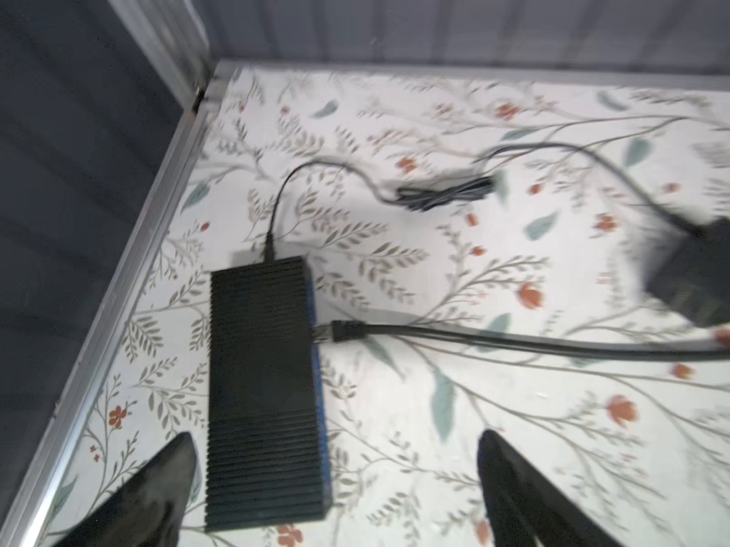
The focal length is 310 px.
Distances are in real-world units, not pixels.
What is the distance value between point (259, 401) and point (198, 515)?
0.260 ft

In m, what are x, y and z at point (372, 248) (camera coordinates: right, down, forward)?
(0.005, -0.017, 0.230)

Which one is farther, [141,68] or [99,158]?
[141,68]

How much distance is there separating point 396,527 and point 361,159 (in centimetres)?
23.7

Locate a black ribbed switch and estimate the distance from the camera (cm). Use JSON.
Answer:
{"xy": [263, 393], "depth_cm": 17.5}

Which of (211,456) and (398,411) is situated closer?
(211,456)

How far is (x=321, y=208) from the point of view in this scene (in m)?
0.24

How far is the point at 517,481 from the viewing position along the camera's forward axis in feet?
0.26

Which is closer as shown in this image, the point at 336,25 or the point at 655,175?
the point at 655,175

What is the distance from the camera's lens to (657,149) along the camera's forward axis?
24.4 centimetres

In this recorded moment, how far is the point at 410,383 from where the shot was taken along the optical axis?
19.9 centimetres

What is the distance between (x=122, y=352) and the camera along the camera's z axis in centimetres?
21.2

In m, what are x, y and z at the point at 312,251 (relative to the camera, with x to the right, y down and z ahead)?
(-0.040, -0.015, 0.231)

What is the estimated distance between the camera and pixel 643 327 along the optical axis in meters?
0.20

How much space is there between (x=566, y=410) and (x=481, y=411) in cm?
4.8

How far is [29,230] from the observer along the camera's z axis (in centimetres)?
21.2

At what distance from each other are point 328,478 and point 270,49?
1.232 ft

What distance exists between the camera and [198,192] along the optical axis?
255 millimetres
